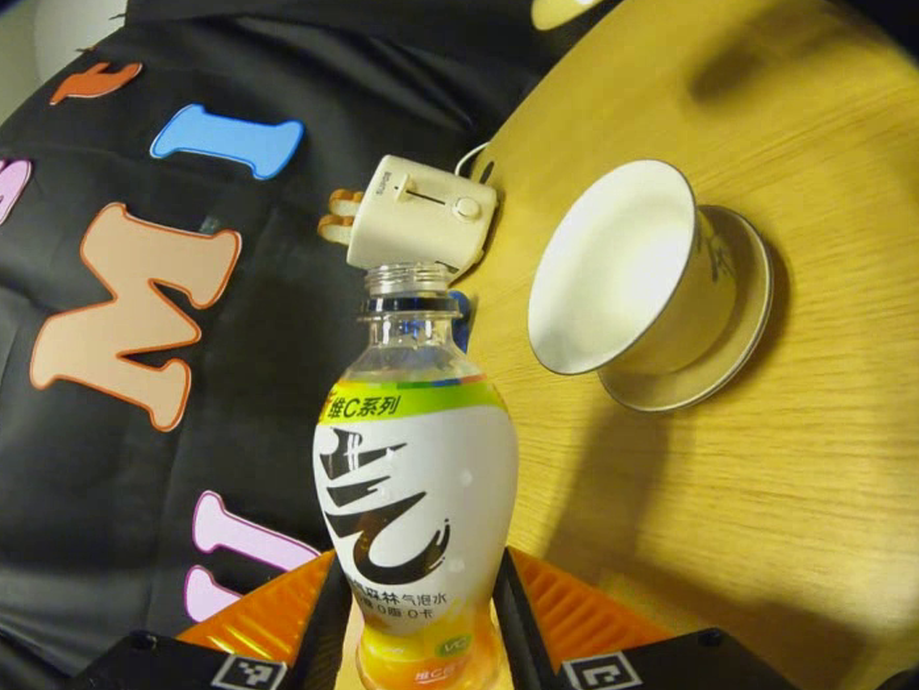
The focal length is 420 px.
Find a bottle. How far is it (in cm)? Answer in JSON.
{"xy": [415, 440], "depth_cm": 9.4}
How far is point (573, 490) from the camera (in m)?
0.18
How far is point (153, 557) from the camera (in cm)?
51.4
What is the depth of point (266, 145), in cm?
61.0
